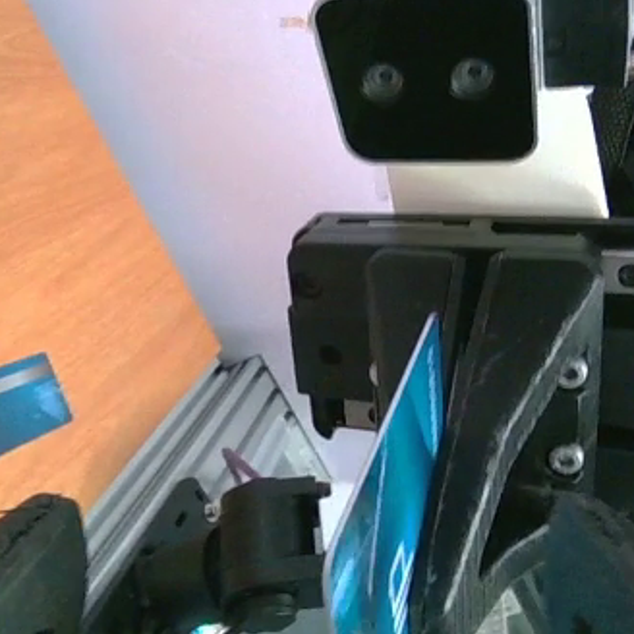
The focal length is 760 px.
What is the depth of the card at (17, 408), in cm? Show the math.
Physical size ≈ 5.1 cm
Edge pixels: (0, 368), (30, 439)
Size in pixels = √((30 − 0)² + (439 − 368)²) = 77 px
Distance from the camera = focal length × physical size / size in pixels = 760 × 5.1 / 77 = 50.3 cm
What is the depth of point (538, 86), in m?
0.15
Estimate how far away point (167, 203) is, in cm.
76.7
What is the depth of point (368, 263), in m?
0.17
